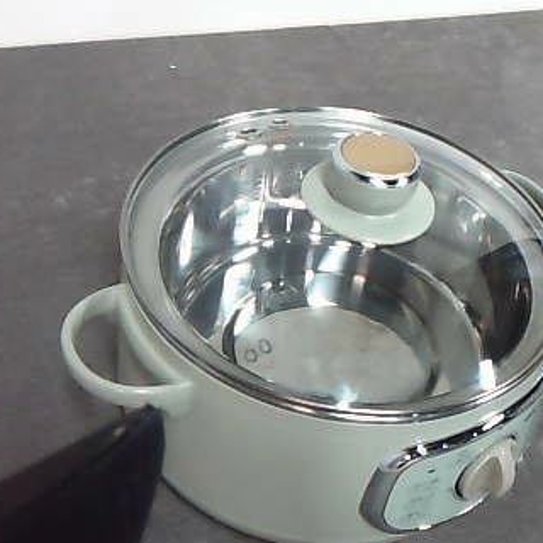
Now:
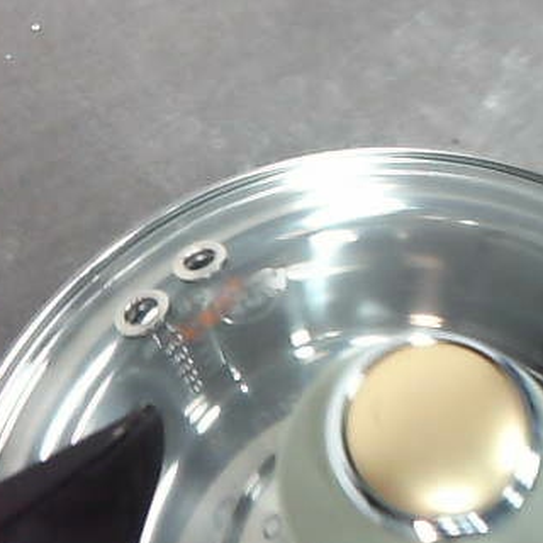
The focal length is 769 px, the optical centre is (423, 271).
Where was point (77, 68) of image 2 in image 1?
[194, 93]
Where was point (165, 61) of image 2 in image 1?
[250, 102]
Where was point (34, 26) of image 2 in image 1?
[172, 66]
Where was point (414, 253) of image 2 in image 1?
hidden
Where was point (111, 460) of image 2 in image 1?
on the gripper
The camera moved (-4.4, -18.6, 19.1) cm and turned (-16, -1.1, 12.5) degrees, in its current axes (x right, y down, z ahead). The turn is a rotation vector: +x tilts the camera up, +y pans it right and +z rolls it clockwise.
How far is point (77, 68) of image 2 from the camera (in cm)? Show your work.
Match in image 1: (194, 93)
Lens distortion: small
With the camera's turn undone = (194, 93) rotated by (16, 1.1, -12.5) degrees = (126, -91)
Parallax in y = -91 − 68 = -159 px
Pixels from centre = -91 − 271 = -362 px
Depth = (focal length × move down − pixels from centre × move ahead) / parallax = (769 × (-18.6) − (-362) × 19.1) / (-159) = (-14303.4 − (-6914.2)) / (-159) = -7389.2 / (-159) = 46.5 cm
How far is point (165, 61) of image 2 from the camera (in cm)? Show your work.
Match in image 1: (250, 102)
Lens distortion: small
With the camera's turn undone = (250, 102) rotated by (16, 1.1, -12.5) degrees = (188, -95)
Parallax in y = -95 − 61 = -156 px
Pixels from centre = -95 − 271 = -366 px
Depth = (focal length × move down − pixels from centre × move ahead) / parallax = (769 × (-18.6) − (-366) × 19.1) / (-156) = (-14303.4 − (-6990.6)) / (-156) = -7312.8 / (-156) = 46.9 cm
